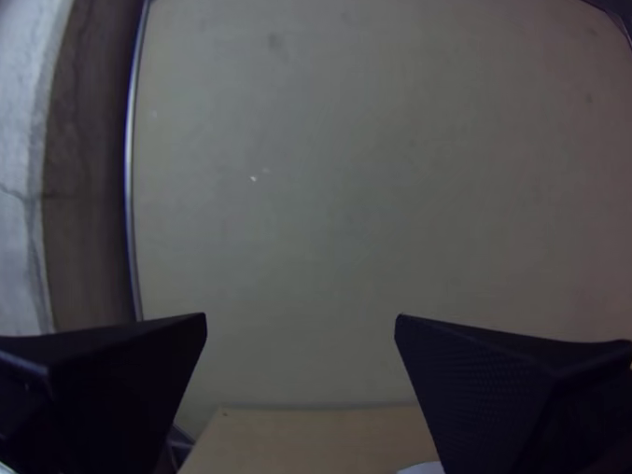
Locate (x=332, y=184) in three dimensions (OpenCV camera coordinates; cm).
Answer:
(3.1, -9.6, 58.6)

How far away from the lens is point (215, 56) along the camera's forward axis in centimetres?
57.7

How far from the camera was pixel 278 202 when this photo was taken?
23.27 inches

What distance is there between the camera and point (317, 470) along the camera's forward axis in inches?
15.86

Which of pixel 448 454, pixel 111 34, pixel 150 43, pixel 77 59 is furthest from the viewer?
pixel 150 43

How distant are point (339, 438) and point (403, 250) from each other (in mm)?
363

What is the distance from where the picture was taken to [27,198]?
0.384 m

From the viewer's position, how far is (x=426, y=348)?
0.086 m

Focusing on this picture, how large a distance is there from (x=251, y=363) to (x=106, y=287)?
1.117 ft

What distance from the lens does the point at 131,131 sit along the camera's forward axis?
1.927 feet

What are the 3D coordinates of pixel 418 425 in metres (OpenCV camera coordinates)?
(0.191, 0.342, 0.496)

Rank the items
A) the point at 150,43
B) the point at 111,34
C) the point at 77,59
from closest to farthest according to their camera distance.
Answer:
the point at 77,59 < the point at 111,34 < the point at 150,43

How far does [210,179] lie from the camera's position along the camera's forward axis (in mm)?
592

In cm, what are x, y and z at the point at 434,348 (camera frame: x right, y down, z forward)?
(3.3, 3.1, 8.2)

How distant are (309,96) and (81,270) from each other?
551 mm

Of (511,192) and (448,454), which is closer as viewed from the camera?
(448,454)

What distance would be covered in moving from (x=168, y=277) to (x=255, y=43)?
0.518m

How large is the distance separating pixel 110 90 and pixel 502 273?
919 mm

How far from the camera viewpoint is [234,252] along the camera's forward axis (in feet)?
1.964

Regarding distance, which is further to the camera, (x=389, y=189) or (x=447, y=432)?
(x=389, y=189)

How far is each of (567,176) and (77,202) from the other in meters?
1.022

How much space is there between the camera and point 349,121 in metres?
0.578

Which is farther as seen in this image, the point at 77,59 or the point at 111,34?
the point at 111,34
